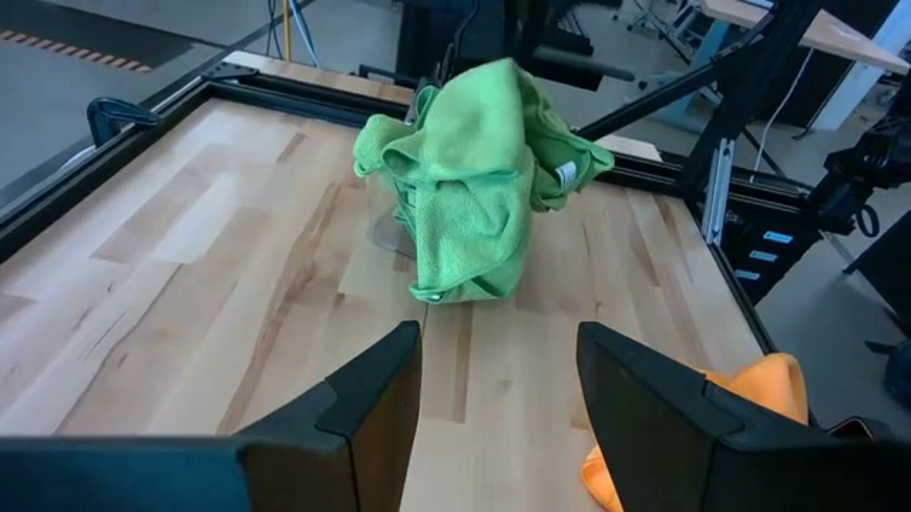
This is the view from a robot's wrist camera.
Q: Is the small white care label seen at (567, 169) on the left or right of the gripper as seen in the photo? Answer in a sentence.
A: The side of the gripper that the small white care label seen at (567, 169) is on is the right.
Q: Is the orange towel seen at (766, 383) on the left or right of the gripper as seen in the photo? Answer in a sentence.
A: The side of the gripper that the orange towel seen at (766, 383) is on is the right.
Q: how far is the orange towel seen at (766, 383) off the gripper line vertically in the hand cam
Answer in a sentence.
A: Relative to where the jaws point in the wrist view, the orange towel seen at (766, 383) is 179 mm down.
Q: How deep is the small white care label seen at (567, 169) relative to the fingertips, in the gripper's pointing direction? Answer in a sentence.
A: Along the tool axis, the small white care label seen at (567, 169) sits beyond the tool tip by 346 mm.
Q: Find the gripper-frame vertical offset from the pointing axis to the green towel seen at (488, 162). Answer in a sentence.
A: On the wrist cam picture, the green towel seen at (488, 162) is away from where the fingers aim, vertically, by 2 mm up.
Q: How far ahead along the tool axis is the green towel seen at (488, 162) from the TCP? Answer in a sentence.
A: Along where the gripper points, the separation between its tips and the green towel seen at (488, 162) is 282 mm.
